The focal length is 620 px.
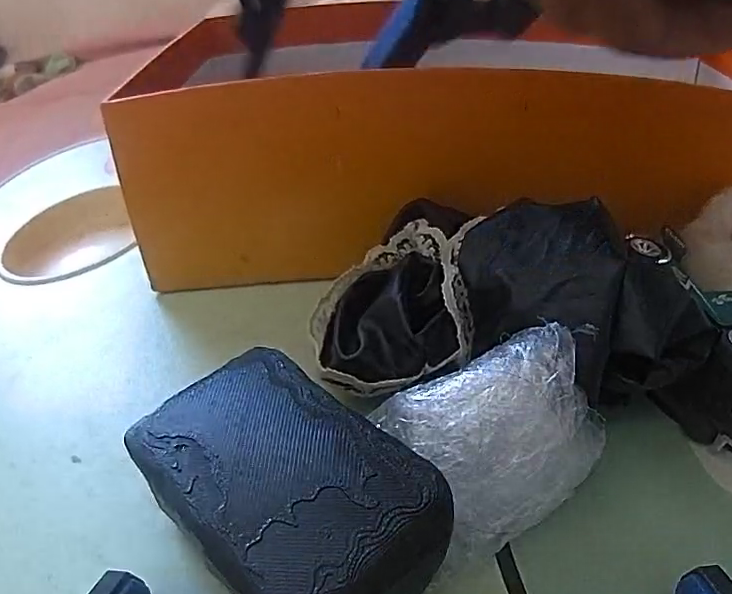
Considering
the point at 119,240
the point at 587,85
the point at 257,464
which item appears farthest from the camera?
the point at 119,240

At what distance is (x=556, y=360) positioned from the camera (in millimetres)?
126

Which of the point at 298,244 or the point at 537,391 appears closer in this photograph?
the point at 537,391

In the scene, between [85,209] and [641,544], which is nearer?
[641,544]

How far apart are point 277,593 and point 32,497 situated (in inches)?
3.57

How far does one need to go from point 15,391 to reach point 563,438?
0.539 ft

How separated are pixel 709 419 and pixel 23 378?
20.6 cm

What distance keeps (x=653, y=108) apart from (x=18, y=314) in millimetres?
226

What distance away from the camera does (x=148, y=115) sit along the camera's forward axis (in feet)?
0.545

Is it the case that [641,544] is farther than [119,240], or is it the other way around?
[119,240]

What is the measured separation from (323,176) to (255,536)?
0.362ft

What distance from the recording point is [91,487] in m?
0.145

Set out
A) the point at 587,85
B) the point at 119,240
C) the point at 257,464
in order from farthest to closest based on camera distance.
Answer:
the point at 119,240 > the point at 587,85 > the point at 257,464

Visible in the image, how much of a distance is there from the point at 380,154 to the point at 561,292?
68mm

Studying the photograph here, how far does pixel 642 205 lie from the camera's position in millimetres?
182

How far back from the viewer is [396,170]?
17.9 centimetres

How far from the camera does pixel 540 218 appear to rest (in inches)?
5.97

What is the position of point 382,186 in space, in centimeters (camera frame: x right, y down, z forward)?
(0.5, -3.3, 18.2)

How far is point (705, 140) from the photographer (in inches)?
6.51

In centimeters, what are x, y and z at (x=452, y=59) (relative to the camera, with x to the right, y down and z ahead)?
(3.5, -10.1, 24.7)

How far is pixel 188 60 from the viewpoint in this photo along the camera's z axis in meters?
0.237

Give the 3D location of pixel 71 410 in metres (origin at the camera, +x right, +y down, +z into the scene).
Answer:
(-0.088, 0.031, 0.168)

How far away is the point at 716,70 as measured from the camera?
0.242 meters
